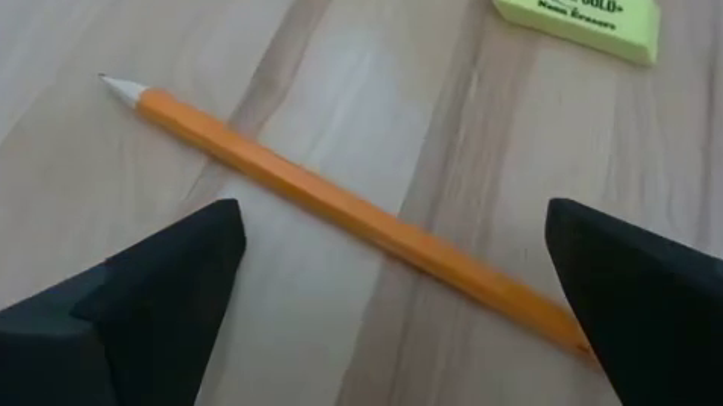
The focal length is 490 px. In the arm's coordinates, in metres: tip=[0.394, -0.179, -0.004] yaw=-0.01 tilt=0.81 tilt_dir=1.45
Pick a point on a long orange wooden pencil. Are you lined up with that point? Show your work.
Long orange wooden pencil: pixel (347, 211)
Where the gripper would land if it went straight down: (396, 223)
Error right in the image ~ -0.011 m
Error up in the image ~ 0.002 m
Image right, in the arm's axes = (cos(yaw), sin(yaw)) = (cos(-0.01), sin(-0.01)) = (1.000, -0.010)
Image up, in the arm's axes = (-sin(yaw), cos(yaw)) = (0.010, 1.000)
Move = error right * image right + error up * image up = -0.011 * (1.000, -0.010) + 0.002 * (0.010, 1.000) = (-0.011, 0.002) m
Target = tip + move = (0.394, -0.179) + (-0.011, 0.002) = (0.383, -0.177) m
Distance to move = sqrt((-0.011)**2 + 0.002**2) = 0.011 m
Lined up (within 0.02 m)? 0.011 < 0.02, so yes
